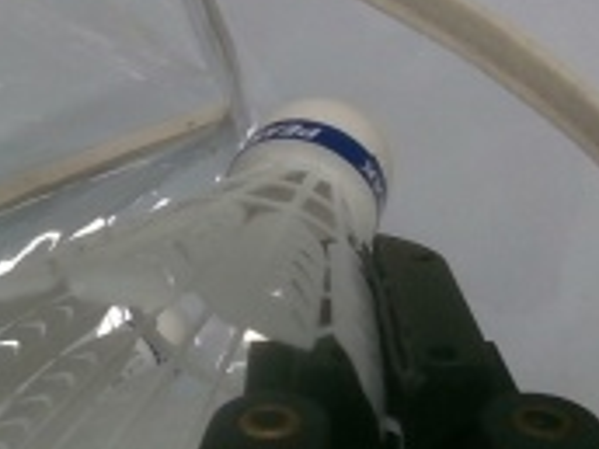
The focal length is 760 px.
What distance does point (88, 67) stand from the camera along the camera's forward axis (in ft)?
1.142

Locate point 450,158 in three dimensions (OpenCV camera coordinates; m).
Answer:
(0.073, -0.032, 0.368)

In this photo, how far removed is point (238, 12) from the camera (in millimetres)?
371

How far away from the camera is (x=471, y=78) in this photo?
384mm

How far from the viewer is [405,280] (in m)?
0.105

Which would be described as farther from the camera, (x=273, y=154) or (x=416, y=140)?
(x=416, y=140)

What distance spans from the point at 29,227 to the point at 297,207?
0.743ft

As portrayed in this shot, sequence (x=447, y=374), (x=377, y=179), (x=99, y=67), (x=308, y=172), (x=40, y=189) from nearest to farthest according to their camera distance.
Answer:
(x=447, y=374) < (x=308, y=172) < (x=377, y=179) < (x=40, y=189) < (x=99, y=67)

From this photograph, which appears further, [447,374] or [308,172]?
[308,172]

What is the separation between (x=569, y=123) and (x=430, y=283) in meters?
0.063

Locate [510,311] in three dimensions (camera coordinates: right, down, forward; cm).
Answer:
(9.7, 4.0, 34.9)

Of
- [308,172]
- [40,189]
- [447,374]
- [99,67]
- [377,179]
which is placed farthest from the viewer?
[99,67]

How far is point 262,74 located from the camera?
1.191ft

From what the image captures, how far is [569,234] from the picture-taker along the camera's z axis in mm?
367

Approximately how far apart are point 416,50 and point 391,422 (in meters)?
0.323

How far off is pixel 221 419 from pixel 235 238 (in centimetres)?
4.7

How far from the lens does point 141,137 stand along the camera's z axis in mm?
334

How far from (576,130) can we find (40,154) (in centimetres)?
24.9

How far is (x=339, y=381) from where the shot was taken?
0.281ft

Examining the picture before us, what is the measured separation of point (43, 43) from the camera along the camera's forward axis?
34.8cm

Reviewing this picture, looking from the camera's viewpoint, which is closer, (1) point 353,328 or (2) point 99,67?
(1) point 353,328

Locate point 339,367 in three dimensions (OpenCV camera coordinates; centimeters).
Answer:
(0.5, 1.7, 8.7)

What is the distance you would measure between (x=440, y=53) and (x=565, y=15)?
77mm
